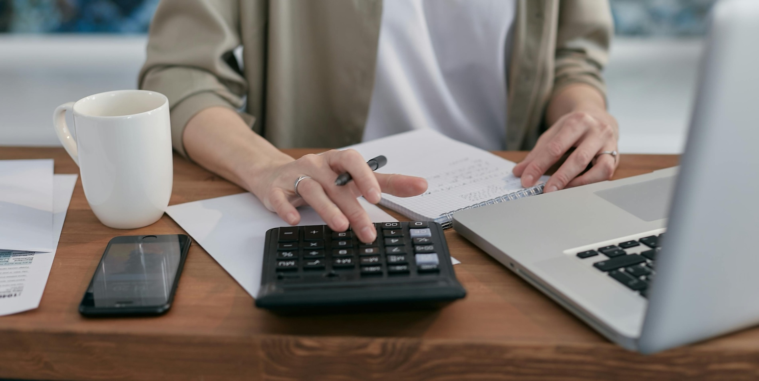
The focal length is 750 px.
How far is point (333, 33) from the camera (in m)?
1.006
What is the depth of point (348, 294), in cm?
49.4
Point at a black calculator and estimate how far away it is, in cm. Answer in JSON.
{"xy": [357, 268], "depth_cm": 52.6}
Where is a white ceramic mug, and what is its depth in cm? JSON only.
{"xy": [121, 154], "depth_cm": 59.5}
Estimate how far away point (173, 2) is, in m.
0.882
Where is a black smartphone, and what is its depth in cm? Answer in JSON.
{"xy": [136, 276], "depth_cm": 54.7}
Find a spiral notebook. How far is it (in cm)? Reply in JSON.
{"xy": [446, 175], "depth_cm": 75.0}
